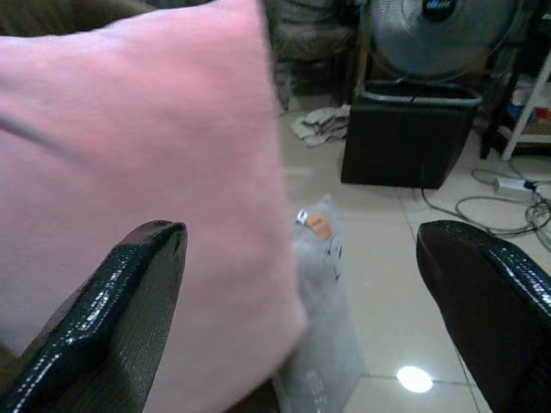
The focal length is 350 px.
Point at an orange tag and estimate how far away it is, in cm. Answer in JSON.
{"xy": [316, 221], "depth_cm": 60.6}
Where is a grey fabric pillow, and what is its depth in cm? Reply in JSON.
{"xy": [316, 380], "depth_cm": 59.0}
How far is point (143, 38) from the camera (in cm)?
21.6
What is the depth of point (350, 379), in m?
0.657
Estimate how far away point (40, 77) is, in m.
0.189
